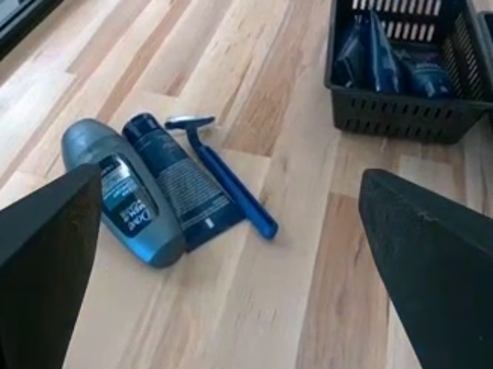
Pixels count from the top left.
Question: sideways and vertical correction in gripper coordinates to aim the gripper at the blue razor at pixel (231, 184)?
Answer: Move 0.7 inches right and 4.1 inches down.

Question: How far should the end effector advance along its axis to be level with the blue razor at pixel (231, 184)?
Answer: Roughly 7.8 inches ahead of the tips.

